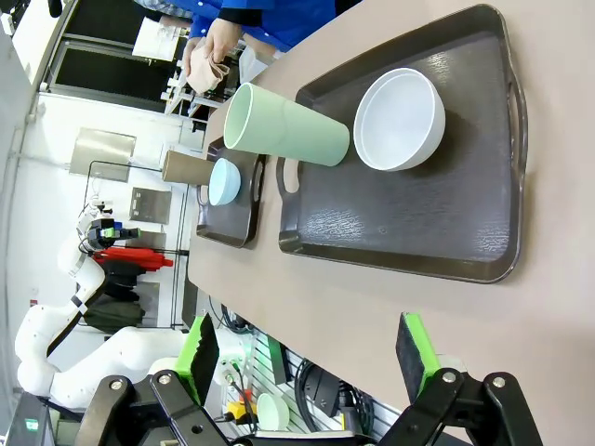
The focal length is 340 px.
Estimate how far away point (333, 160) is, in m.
0.470
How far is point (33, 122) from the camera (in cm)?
307.9
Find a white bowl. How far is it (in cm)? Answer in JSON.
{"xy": [400, 116], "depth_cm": 37.2}
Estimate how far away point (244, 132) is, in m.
0.379
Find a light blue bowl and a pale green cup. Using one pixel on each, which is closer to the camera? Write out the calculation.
Light blue bowl: pixel (226, 180), depth ~ 72.4 cm
Pale green cup: pixel (267, 124), depth ~ 38.5 cm
Compare the depths: 38.5 < 72.4
Closer: pale green cup
